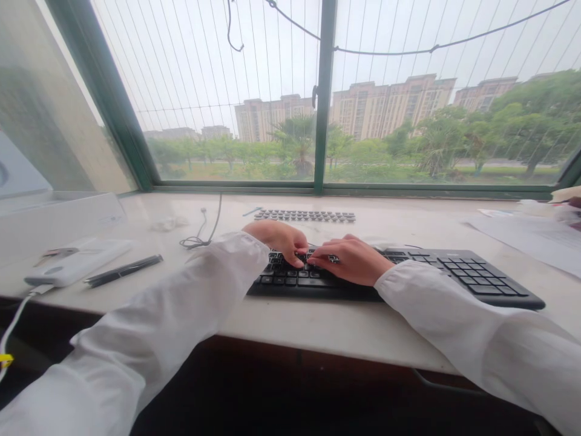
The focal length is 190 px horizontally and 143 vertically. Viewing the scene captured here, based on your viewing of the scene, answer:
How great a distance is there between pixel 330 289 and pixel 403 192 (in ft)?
2.42

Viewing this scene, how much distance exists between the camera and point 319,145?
28.14 inches

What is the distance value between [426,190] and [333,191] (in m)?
0.39

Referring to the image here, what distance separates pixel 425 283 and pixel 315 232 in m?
0.30

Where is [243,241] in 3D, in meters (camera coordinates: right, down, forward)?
(-0.062, 0.041, 0.249)

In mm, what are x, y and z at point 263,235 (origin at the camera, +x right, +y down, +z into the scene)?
(-39, 32, 267)

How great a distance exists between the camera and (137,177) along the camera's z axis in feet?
3.34

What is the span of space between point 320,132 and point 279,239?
0.64 m

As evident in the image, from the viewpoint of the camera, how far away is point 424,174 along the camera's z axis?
6.02 meters

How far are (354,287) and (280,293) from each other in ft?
0.38

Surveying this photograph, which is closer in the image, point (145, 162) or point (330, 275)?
point (330, 275)

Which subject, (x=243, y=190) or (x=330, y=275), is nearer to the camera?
(x=330, y=275)

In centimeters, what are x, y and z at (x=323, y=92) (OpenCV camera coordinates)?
(11.3, -56.4, 63.2)

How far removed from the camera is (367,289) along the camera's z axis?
0.952 feet

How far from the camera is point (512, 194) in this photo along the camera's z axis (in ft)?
2.46

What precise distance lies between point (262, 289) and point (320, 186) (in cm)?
66.3

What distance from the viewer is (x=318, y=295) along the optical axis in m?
0.28

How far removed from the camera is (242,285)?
241mm

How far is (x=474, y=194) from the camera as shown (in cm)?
78.0

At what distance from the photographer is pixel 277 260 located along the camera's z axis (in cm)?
35.4
